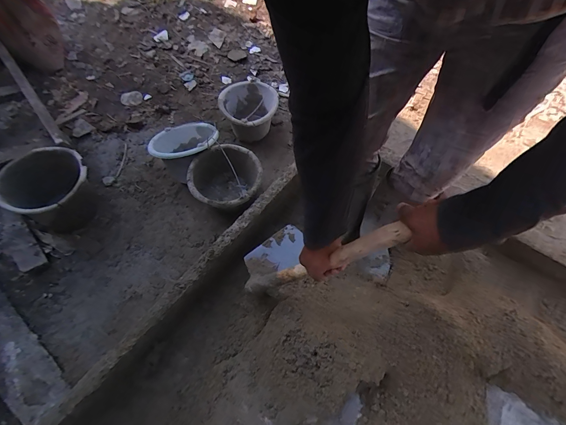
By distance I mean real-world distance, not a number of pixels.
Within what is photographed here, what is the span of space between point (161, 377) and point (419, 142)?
983 millimetres

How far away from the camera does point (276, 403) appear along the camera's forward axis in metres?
0.70

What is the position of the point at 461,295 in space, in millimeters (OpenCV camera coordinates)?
(533, 249, 904)

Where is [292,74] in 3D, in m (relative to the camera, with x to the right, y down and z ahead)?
(0.012, -0.172, 0.376)

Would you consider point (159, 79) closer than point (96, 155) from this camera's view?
No

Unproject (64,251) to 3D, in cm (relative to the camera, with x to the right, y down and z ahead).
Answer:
(-78.7, 14.0, 108.9)

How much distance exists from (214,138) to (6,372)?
93.6 cm

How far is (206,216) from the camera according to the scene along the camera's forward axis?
44.68 inches

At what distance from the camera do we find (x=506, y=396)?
70.4 cm

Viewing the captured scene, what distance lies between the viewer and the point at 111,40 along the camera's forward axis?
70.93 inches

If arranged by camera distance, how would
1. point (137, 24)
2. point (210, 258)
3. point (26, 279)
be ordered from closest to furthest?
point (210, 258) < point (26, 279) < point (137, 24)

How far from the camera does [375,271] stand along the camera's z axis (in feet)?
3.21

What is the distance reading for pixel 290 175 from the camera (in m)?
1.07

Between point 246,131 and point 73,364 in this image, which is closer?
point 73,364

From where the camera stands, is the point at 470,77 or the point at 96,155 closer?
the point at 470,77

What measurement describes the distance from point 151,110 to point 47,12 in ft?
3.58

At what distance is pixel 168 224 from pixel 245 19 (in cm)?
136.4

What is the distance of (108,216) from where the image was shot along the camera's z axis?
115.3cm

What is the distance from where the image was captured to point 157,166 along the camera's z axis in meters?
1.27

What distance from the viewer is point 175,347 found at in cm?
94.1

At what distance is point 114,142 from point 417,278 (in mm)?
1354

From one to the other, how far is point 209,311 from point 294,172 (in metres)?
0.55

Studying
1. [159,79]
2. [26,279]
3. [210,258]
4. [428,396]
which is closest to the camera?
[428,396]
